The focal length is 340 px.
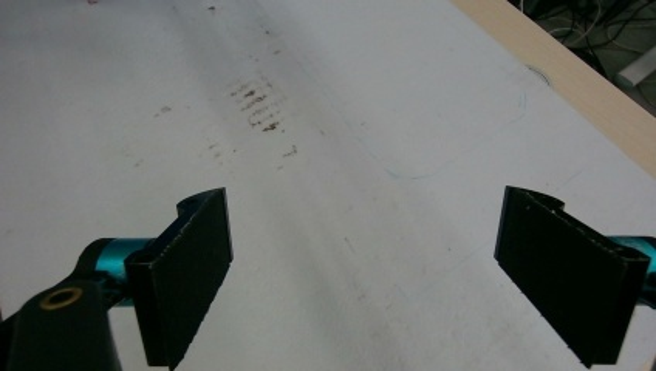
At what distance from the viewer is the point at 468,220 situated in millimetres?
272

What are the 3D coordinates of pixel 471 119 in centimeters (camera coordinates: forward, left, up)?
(31.5, -13.6, 6.3)

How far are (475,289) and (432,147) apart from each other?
12.5cm

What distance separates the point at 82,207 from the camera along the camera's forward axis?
0.271m

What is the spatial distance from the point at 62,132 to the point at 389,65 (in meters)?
0.315

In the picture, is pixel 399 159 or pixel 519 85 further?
pixel 519 85

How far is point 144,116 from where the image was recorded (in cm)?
31.0

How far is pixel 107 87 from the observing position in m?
0.324

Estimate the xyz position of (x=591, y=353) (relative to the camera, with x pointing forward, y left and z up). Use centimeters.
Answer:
(6.8, -5.4, -3.4)

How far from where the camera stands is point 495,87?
333 mm

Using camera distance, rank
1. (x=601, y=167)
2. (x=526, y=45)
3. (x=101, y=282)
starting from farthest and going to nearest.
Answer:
(x=526, y=45), (x=601, y=167), (x=101, y=282)

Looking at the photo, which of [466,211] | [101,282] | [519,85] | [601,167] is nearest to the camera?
[101,282]

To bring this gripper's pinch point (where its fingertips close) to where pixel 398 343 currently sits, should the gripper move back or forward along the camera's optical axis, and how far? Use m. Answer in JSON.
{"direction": "forward", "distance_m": 0.119}

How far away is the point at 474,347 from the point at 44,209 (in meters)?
0.347

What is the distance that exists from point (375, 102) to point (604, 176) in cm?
21.2

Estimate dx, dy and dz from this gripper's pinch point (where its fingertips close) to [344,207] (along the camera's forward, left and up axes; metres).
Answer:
(0.162, -0.005, -0.009)

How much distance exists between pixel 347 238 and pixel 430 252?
6.5 centimetres

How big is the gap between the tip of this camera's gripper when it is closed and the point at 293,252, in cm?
15.5

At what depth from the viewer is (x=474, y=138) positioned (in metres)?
0.306

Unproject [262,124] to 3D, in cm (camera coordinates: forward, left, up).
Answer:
(30.9, 5.9, 5.7)

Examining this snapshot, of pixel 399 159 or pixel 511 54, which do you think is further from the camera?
pixel 511 54

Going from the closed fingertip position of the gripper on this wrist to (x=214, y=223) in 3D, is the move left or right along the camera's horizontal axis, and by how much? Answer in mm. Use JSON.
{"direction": "left", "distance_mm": 39}

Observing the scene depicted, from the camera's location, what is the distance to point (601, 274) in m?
0.065

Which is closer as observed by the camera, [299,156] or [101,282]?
[101,282]

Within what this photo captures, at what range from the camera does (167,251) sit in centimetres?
6.7

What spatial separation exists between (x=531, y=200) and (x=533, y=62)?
36.9cm

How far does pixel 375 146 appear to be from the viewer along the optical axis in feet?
0.987
